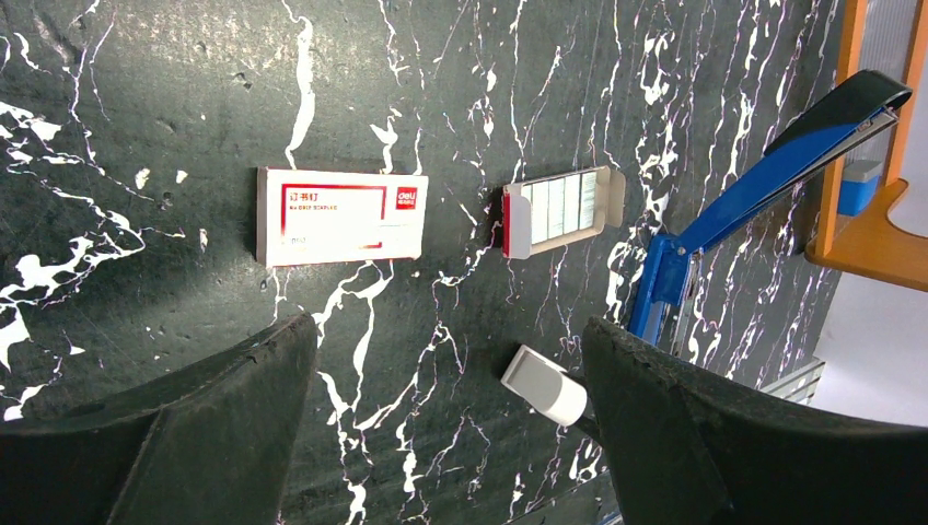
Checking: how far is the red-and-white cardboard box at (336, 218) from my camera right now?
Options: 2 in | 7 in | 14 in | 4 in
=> 7 in
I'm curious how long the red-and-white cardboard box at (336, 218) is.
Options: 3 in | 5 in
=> 3 in
